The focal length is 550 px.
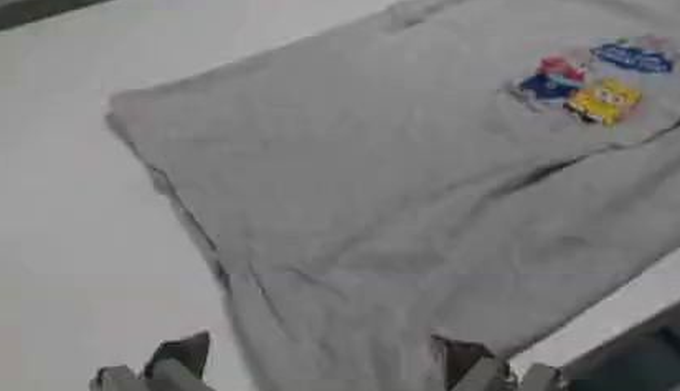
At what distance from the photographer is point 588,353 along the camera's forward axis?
11.19 inches

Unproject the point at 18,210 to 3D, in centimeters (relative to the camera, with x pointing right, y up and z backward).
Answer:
(-23.1, -1.0, -37.0)

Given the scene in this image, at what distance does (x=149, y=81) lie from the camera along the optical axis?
1.598 feet

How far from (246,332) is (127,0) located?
0.484 meters

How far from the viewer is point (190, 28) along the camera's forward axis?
0.557m

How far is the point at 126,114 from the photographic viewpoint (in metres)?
0.448

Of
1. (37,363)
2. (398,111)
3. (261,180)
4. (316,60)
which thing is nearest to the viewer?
(37,363)

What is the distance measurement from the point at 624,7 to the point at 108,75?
486 mm

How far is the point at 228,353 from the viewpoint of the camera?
285 millimetres

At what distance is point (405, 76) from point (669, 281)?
24.7 cm

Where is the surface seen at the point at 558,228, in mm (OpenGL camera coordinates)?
(130, -20, -342)

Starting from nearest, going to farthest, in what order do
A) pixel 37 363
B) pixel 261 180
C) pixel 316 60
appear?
1. pixel 37 363
2. pixel 261 180
3. pixel 316 60

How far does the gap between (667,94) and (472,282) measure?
9.45 inches

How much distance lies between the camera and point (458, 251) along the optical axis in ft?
1.085

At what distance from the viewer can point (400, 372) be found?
0.273m

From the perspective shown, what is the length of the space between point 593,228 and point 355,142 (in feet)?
0.545

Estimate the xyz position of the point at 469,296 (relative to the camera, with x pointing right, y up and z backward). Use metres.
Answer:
(0.071, -0.056, -0.308)

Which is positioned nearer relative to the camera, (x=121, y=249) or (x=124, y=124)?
(x=121, y=249)

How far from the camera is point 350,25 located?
53.7 centimetres

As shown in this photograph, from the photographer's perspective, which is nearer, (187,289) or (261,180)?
(187,289)

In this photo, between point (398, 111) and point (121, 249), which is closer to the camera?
point (121, 249)

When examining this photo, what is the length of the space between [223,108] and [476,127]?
7.90 inches

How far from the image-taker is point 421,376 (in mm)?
271
